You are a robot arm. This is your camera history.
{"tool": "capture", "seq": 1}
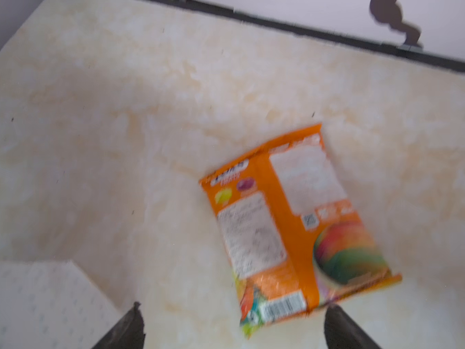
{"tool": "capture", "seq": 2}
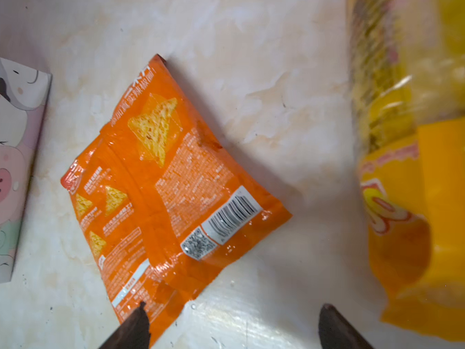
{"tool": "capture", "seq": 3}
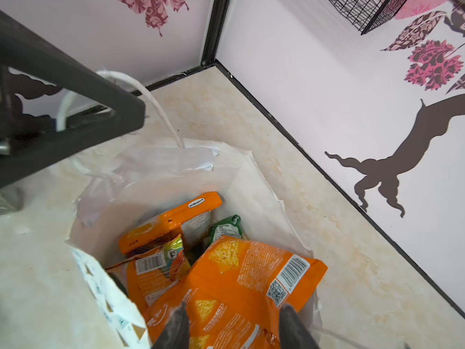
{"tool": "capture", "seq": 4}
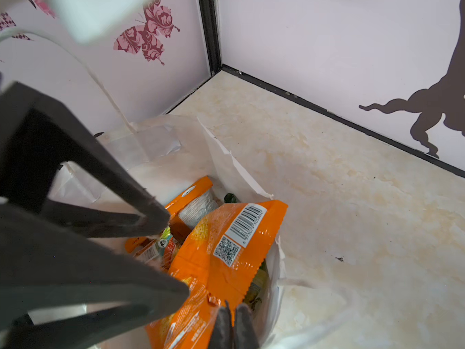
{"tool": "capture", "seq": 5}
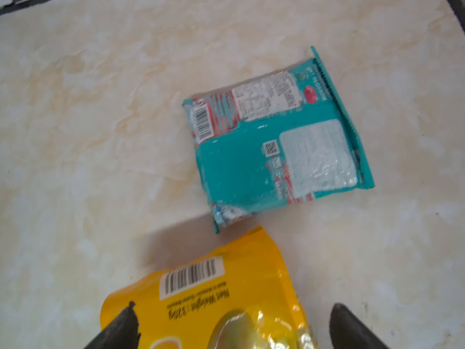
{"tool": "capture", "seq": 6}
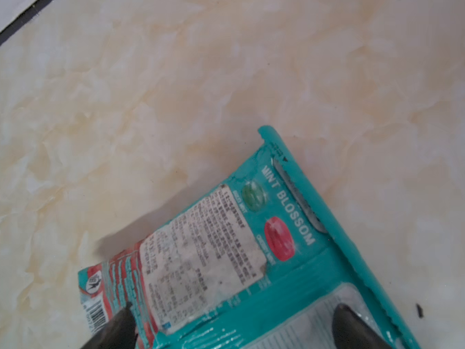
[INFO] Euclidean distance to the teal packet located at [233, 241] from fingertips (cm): 3
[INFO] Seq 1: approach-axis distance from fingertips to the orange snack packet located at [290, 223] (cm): 10
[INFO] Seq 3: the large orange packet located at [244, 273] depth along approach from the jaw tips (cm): 10
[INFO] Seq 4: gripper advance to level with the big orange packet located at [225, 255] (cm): 7
